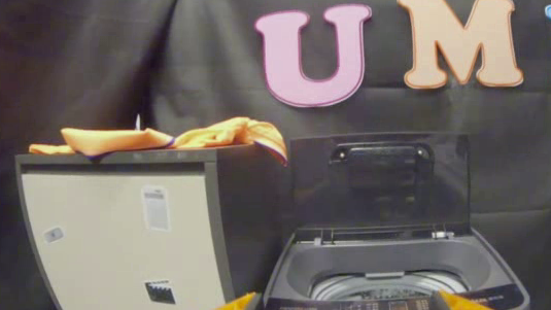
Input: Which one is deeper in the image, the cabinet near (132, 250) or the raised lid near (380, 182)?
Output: It's the raised lid.
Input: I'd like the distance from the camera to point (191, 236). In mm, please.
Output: Approximately 394 mm.
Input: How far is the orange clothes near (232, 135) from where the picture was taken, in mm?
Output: 472 mm from the camera.
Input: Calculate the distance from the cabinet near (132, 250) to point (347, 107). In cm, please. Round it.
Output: Somewhere around 62 cm.
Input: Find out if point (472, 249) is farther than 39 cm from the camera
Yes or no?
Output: Yes
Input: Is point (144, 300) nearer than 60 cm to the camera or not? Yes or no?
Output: Yes
